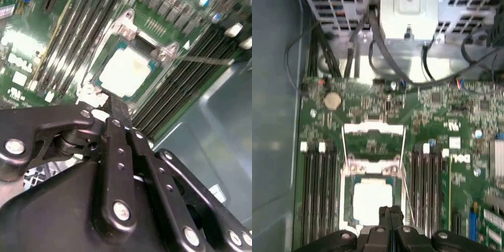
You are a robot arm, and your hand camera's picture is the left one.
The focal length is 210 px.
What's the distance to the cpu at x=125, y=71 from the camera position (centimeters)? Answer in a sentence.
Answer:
The distance between the lens and the cpu at x=125, y=71 is 21.5 centimeters.
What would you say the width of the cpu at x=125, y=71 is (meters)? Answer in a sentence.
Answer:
Edge to edge, the cpu at x=125, y=71 spans 0.044 meters.
